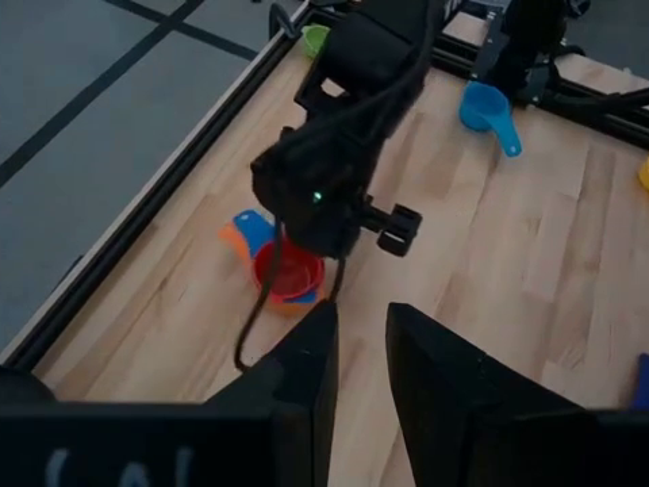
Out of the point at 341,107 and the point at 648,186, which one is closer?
the point at 341,107

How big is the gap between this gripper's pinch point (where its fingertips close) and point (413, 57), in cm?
26.4

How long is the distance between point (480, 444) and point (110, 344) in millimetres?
517

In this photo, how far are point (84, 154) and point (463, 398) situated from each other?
6.186 ft

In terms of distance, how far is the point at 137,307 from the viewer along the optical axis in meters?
0.518

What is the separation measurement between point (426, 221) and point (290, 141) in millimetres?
341

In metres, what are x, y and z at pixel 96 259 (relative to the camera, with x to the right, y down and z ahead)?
(-0.275, 0.019, 0.529)

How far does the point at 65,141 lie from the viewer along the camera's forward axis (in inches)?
66.34

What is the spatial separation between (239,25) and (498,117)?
71.85 inches

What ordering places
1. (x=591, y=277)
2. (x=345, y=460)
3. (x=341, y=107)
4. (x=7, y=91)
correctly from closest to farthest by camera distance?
(x=341, y=107) < (x=345, y=460) < (x=591, y=277) < (x=7, y=91)

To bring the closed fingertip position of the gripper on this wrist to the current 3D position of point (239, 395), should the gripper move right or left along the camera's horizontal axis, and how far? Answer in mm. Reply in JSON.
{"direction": "left", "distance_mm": 23}

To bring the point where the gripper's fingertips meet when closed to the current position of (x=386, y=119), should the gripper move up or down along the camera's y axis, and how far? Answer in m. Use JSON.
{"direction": "up", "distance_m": 0.114}

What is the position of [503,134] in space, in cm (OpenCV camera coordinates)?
(27.1, -16.5, 66.0)

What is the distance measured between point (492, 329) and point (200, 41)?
198.8 centimetres

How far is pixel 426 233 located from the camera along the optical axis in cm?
60.6

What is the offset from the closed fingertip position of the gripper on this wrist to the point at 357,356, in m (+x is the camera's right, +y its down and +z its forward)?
(0.028, 0.113, 0.404)

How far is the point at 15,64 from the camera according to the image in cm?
185.7

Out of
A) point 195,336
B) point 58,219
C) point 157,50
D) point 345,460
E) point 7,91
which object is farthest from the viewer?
point 157,50

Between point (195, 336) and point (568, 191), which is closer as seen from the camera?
point (195, 336)

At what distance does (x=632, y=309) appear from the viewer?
1.890 feet

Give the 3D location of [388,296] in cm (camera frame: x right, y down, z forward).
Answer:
(8.1, 6.8, 55.4)

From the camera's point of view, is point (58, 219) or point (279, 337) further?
point (58, 219)

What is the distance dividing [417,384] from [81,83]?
2.161 m

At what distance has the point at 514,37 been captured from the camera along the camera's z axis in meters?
0.666

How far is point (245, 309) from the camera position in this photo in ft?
1.736

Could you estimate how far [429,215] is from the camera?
620 millimetres

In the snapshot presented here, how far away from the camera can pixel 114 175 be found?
163.1 centimetres
